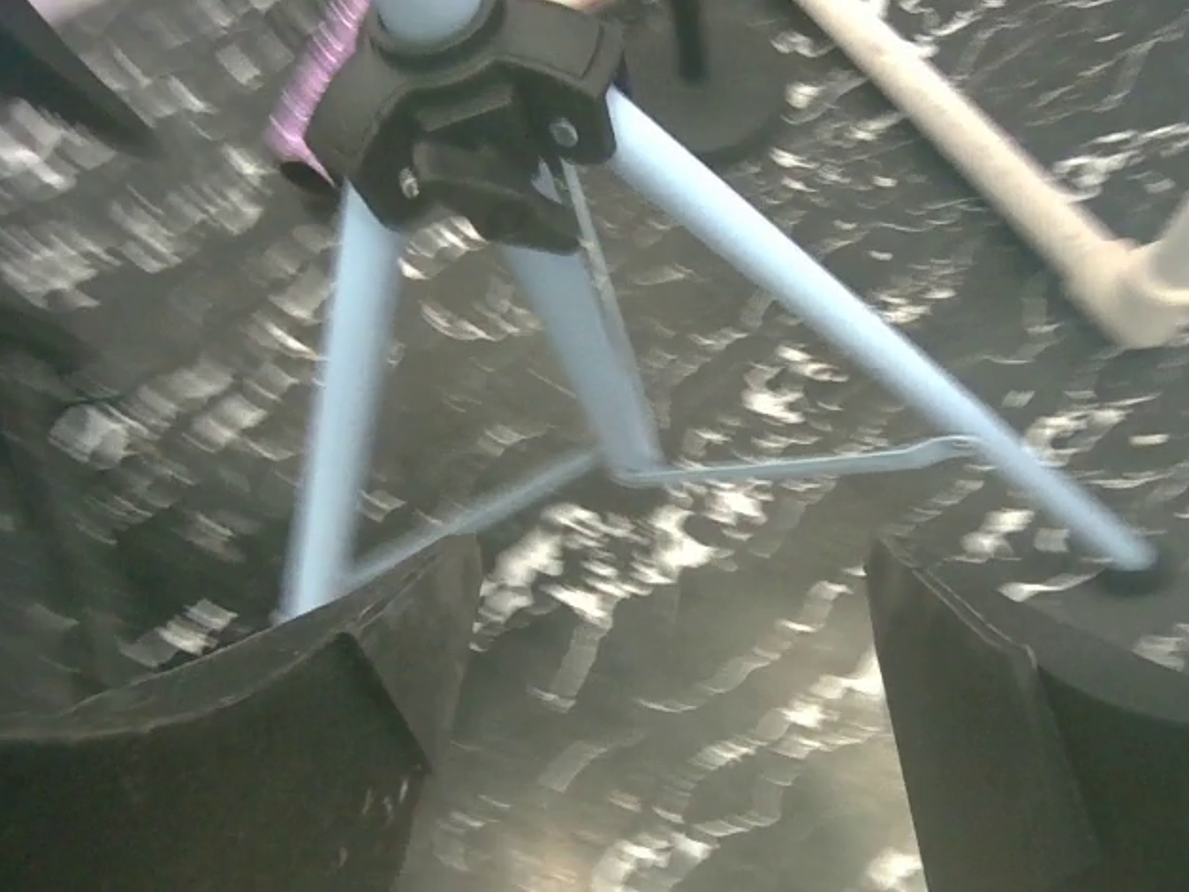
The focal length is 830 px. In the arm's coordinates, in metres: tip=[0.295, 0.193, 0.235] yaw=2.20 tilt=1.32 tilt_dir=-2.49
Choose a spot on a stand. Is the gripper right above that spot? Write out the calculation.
Stand: pixel (467, 105)
Spot straight below the gripper: (716, 715)
Error right in the image ≈ -0.035 m
Error up in the image ≈ 0.074 m
Image right, in the arm's axes = (cos(yaw), sin(yaw)) = (cos(2.20), sin(2.20)) = (-0.589, 0.808)
Image up, in the arm's axes = (-sin(yaw), cos(yaw)) = (-0.808, -0.589)
Move = error right × image right + error up × image up = -0.035 × (-0.589, 0.808) + 0.074 × (-0.808, -0.589) = (-0.039, -0.072) m
New position = tip + move = (0.295, 0.193) + (-0.039, -0.072) = (0.256, 0.121) m
Length of the move = √((-0.039)² + (-0.072)²) = 0.082 m
Lined up (within 0.02 m)? 0.082 ≥ 0.02, so no
